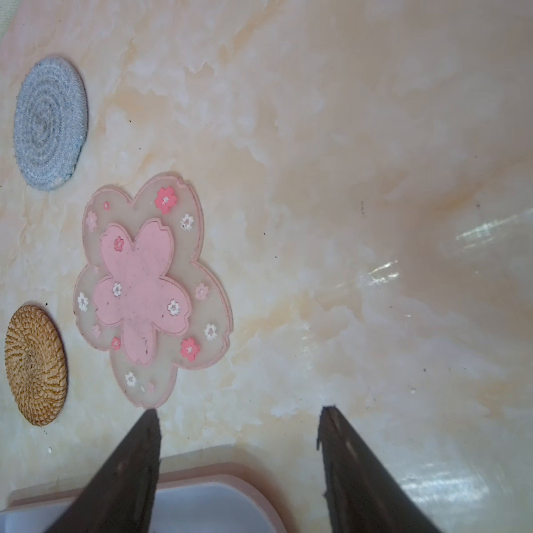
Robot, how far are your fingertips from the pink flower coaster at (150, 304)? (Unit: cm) 13.1 centimeters
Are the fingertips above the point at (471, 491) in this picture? yes
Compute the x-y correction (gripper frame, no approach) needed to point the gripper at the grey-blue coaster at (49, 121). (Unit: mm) 158 millimeters to the left and 69 millimeters up
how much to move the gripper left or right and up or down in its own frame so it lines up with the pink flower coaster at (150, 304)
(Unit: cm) 6.0 centimeters to the left and 3.5 centimeters down
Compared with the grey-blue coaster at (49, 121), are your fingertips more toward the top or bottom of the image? bottom
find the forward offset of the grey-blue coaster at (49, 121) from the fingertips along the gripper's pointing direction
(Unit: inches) 8.4 inches
